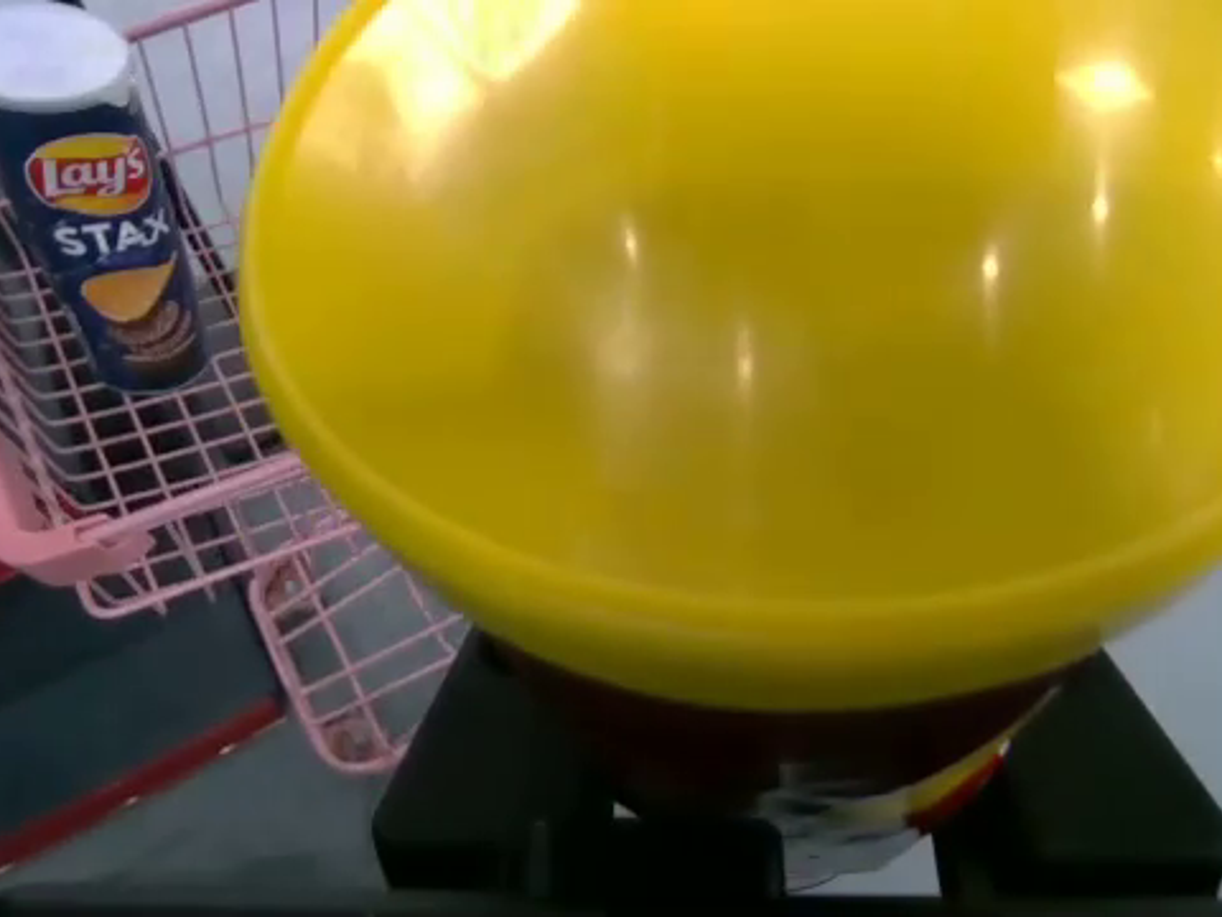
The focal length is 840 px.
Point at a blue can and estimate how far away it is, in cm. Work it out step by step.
Location: (34, 59)
Edges: (21, 225), (160, 161)
Apparent size = sqrt((160 - 21)^2 + (225 - 161)^2) = 153 px
Physical size ≈ 6.9 cm
Depth = focal length * physical size / apparent size = 840 * 6.9 / 153 = 37.9 cm
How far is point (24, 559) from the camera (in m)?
0.338
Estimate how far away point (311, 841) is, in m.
0.940
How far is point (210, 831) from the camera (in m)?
0.926
